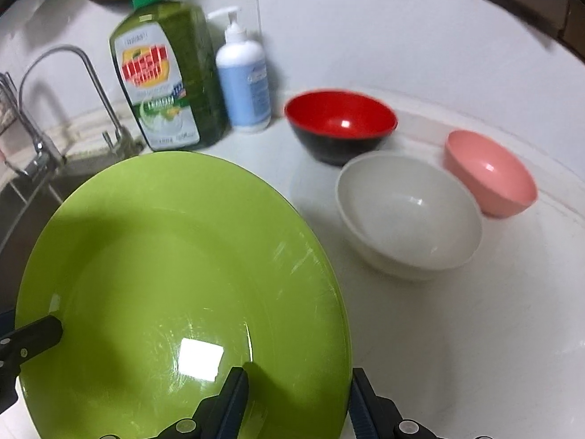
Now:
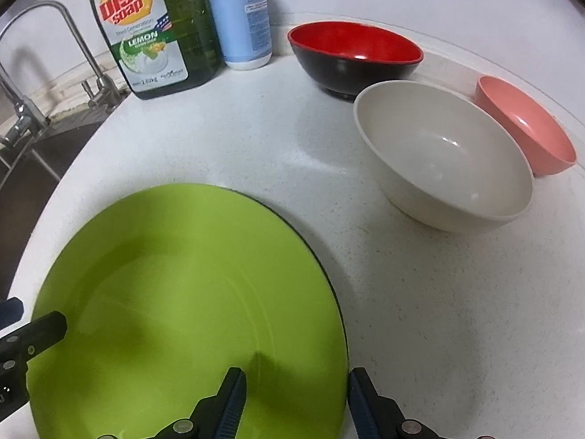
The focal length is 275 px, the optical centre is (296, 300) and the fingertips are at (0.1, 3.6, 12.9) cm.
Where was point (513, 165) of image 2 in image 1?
[469, 219]
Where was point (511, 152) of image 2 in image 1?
[467, 207]
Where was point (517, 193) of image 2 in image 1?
[471, 243]
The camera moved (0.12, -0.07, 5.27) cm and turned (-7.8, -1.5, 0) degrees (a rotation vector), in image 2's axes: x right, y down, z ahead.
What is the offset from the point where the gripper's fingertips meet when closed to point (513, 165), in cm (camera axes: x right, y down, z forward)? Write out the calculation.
In image 1: (469, 219)
Lens distortion: too large to triangulate
Estimated depth ≈ 13.0 cm
Right of the camera ≈ 15.3 cm
Down from the camera ≈ -9.5 cm
From the fingertips = (right, down, depth) − fingertips = (15.3, -9.5, 13.0) − (0.1, 3.6, 12.9) = (15.2, -13.1, 0.1) cm
Would closing now pinch that exact spot? no
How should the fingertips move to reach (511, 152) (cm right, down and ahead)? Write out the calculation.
In image 1: (467, 207)
Lens distortion: too large to triangulate
Estimated depth ≈ 13.0 cm
Right of the camera ≈ 15.5 cm
Down from the camera ≈ -10.6 cm
From the fingertips = (right, down, depth) − fingertips = (15.5, -10.6, 13.0) − (0.1, 3.6, 12.9) = (15.4, -14.2, 0.1) cm
Would closing now pinch that exact spot? no
